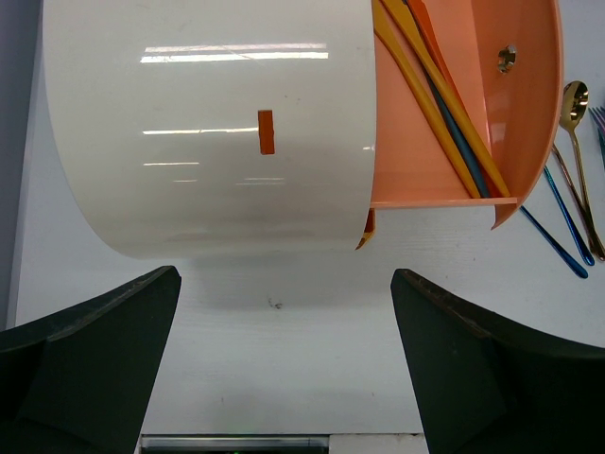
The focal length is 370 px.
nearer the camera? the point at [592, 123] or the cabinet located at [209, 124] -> The cabinet located at [209, 124]
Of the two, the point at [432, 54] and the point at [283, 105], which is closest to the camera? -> The point at [283, 105]
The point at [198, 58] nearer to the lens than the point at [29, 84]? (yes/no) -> Yes
